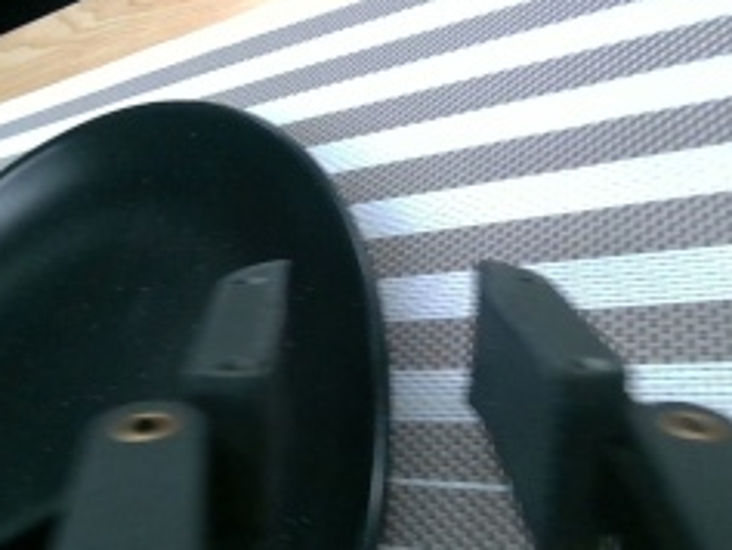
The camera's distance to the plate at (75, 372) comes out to 184 mm.
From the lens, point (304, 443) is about 117 mm away.
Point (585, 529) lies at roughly 78 mm from the camera.
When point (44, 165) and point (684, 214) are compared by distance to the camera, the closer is point (684, 214).
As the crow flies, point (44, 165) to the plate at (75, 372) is 70 mm.
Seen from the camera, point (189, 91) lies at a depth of 239 mm.
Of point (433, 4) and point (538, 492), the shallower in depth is point (538, 492).
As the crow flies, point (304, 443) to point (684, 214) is 85 mm.
